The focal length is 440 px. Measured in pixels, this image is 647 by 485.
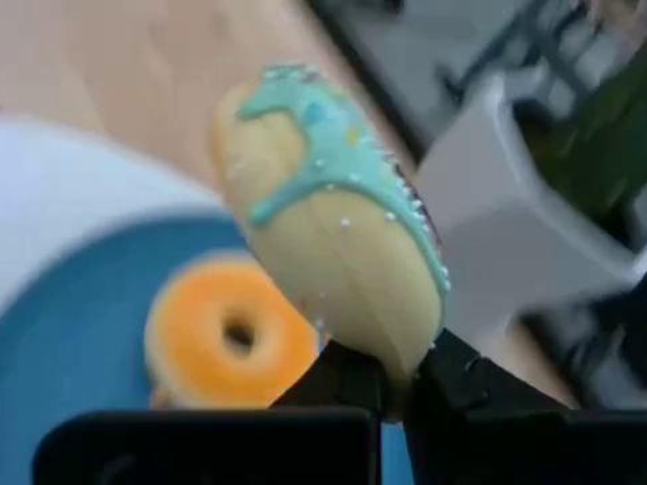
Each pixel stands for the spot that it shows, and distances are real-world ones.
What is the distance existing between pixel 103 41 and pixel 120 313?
0.212m

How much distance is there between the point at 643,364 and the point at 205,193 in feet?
7.573

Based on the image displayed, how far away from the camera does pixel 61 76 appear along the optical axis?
0.273 meters

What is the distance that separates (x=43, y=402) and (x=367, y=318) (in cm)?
14.5

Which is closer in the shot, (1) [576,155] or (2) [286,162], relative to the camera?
(2) [286,162]

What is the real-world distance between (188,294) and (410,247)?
13.6 centimetres

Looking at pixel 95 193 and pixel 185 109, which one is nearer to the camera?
pixel 95 193

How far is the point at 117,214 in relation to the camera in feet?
0.770

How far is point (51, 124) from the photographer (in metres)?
0.251

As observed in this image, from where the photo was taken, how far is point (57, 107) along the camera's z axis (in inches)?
10.22

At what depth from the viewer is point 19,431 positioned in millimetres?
152

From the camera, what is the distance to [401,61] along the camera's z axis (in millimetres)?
2195

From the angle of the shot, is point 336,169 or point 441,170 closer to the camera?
point 336,169

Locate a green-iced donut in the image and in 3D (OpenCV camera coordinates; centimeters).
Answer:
[334, 222], at (0.2, -0.3, 7.5)

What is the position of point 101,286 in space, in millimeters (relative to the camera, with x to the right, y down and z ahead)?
(-96, 19, 192)

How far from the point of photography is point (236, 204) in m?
0.080

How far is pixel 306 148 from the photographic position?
76 millimetres

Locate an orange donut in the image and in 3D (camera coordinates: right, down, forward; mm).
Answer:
(231, 334), at (-41, 41, 194)

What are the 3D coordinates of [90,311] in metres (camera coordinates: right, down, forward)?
(-0.098, 0.029, 0.187)
